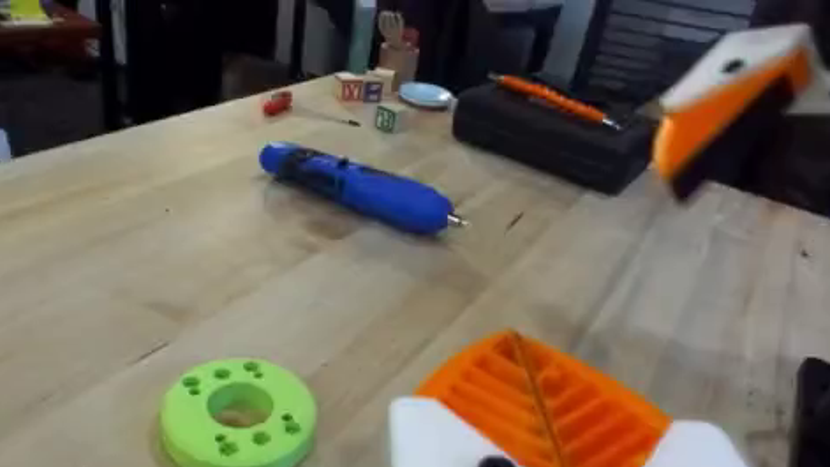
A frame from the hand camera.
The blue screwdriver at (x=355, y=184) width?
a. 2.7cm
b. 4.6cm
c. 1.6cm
b. 4.6cm

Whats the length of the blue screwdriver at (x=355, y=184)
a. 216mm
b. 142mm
a. 216mm

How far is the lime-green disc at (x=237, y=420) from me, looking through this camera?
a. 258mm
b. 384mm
b. 384mm

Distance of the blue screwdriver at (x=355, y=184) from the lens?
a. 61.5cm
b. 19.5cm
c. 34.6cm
a. 61.5cm

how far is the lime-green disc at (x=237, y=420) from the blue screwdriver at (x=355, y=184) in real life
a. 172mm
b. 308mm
b. 308mm

